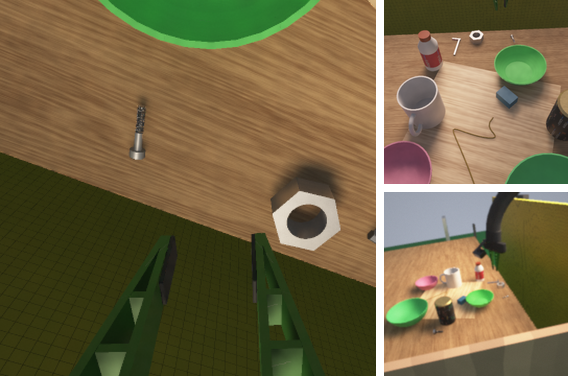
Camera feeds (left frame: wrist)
how much to nudge the hand left or right for the nut @ <311, 228>
Tell me briefly.
From here, 5.3 cm to the right.

how much to nudge the hand left or right for the bolt @ <138, 141>
Tell me briefly.
From here, 5.4 cm to the left.

In the direction the gripper is pointing, how far off is the bolt @ <138, 141>? Tell me briefly.
13.2 cm forward.

How far forward of the tool tip is the nut @ <311, 228>, along the tool axis? Tell me briefly.
Roughly 12.6 cm.

